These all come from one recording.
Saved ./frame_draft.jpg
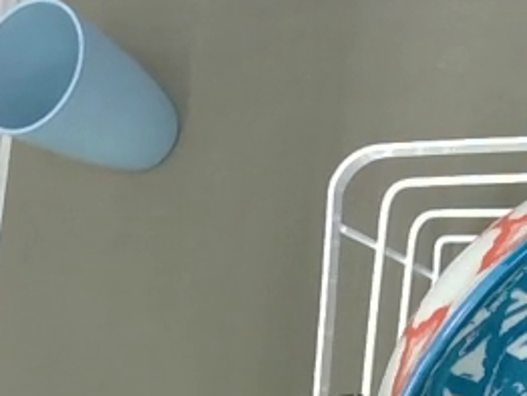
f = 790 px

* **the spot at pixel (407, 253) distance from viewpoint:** 42.7 centimetres.
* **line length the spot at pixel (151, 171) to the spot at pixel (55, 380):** 15.3 centimetres.
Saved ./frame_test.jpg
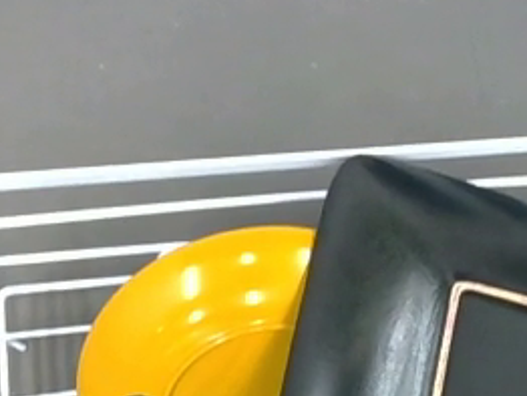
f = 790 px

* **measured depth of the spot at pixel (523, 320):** 28.5 centimetres.
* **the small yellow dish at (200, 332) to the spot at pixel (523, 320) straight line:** 12.1 centimetres.
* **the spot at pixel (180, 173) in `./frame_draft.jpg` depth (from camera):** 52.7 centimetres.
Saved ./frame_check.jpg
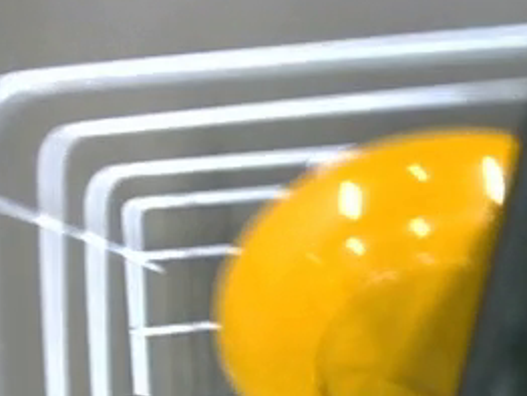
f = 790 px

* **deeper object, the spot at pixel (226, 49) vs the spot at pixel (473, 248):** The spot at pixel (226, 49).
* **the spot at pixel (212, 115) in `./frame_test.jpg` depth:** 43.2 centimetres.
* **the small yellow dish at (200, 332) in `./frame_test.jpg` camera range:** 29.0 centimetres.
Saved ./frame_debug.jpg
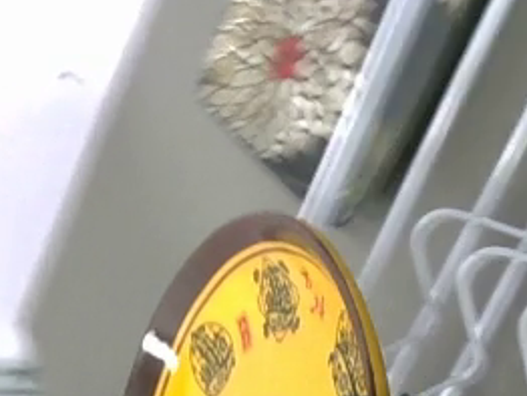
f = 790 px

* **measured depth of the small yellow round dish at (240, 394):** 21.3 centimetres.
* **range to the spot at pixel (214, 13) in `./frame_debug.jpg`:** 57.6 centimetres.
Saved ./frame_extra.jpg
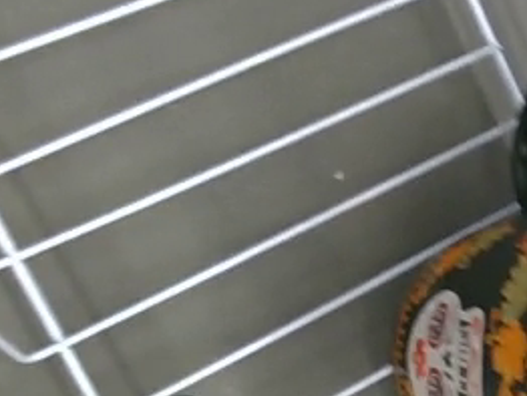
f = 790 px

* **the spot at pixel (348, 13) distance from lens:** 31.6 centimetres.
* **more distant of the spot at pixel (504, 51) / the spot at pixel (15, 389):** The spot at pixel (504, 51).
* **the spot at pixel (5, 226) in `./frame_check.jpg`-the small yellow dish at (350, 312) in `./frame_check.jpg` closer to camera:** The small yellow dish at (350, 312) in `./frame_check.jpg`.
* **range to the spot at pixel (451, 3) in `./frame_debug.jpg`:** 36.0 centimetres.
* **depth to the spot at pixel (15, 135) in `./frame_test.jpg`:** 42.7 centimetres.
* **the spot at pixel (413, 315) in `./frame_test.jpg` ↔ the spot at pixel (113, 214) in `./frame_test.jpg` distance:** 18.5 centimetres.
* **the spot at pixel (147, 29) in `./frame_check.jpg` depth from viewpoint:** 36.6 centimetres.
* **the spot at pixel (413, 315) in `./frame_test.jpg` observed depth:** 27.2 centimetres.
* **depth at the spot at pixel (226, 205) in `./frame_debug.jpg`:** 52.5 centimetres.
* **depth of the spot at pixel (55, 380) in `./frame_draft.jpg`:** 53.3 centimetres.
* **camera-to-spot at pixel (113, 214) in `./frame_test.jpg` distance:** 40.4 centimetres.
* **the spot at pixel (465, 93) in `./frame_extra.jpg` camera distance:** 32.0 centimetres.
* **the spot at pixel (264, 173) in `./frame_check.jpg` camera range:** 34.3 centimetres.
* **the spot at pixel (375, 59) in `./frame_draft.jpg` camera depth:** 47.8 centimetres.
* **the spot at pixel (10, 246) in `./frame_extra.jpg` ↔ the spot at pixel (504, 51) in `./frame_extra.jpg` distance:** 20.5 centimetres.
